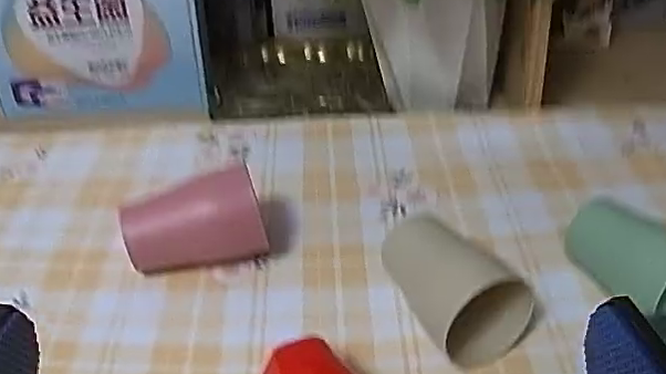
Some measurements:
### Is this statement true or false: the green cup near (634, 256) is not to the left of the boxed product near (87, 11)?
true

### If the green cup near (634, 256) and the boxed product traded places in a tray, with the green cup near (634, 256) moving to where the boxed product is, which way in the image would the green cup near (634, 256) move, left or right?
left

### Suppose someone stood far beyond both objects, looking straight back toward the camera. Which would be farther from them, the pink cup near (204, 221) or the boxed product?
the pink cup

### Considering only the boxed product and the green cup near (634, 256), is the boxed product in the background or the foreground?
the background

